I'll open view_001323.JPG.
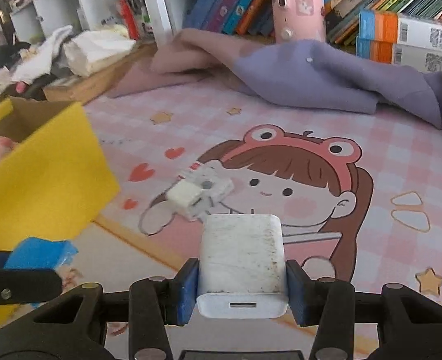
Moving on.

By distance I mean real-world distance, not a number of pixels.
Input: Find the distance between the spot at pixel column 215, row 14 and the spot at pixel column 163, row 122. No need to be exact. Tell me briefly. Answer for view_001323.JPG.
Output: 0.31 meters
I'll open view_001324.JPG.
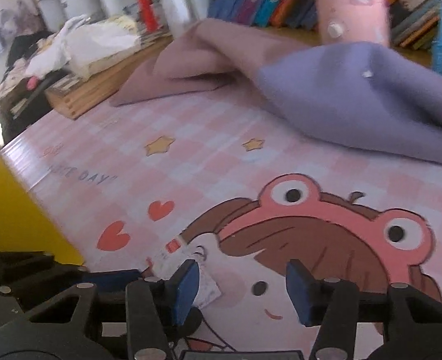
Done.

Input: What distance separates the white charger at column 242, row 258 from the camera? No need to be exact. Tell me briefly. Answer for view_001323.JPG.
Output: 0.13 meters.
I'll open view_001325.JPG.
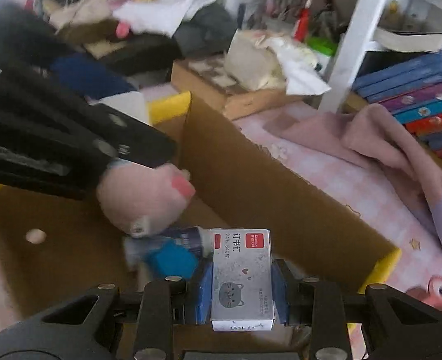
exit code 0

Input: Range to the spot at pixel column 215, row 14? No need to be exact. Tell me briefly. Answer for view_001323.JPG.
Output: 0.59 meters.
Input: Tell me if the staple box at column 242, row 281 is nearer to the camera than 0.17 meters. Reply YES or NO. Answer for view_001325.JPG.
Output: YES.
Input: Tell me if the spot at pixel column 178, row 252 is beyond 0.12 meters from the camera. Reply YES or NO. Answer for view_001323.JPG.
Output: YES.
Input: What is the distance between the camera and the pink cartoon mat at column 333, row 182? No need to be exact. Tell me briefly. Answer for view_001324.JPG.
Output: About 0.24 meters.
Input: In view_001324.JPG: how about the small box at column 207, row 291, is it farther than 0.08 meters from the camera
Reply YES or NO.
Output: YES.
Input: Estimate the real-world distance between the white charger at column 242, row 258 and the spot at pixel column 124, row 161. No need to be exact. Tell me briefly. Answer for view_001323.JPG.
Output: Around 0.30 meters.
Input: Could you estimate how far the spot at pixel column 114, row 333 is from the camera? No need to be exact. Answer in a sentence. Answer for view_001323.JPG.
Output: That's 0.21 meters.
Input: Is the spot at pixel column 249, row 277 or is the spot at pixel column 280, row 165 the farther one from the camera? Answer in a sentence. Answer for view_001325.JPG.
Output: The more distant is the spot at pixel column 280, row 165.
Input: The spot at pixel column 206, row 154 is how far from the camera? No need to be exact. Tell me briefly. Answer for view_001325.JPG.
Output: Approximately 0.31 meters.
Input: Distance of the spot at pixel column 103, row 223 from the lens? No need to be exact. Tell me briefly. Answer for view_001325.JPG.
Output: Roughly 0.30 meters.
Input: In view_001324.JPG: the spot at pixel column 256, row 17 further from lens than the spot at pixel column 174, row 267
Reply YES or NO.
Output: YES.
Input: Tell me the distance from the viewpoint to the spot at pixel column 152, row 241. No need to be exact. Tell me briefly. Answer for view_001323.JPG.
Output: 0.28 meters.
